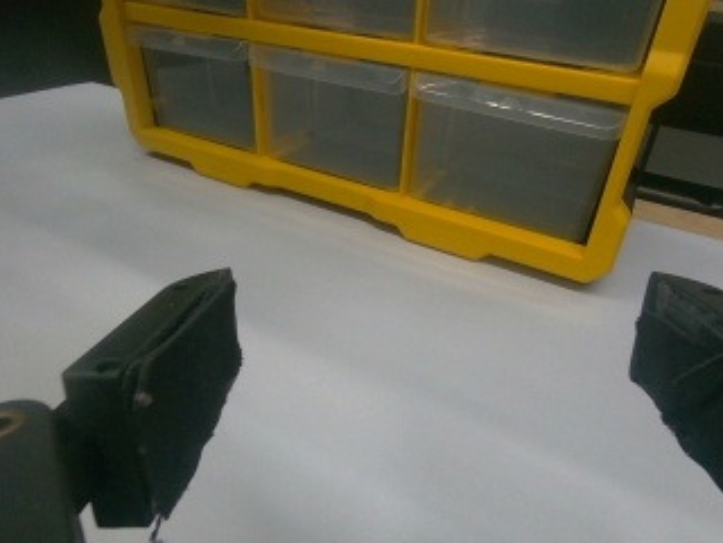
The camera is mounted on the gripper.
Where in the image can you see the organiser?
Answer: (405, 216)
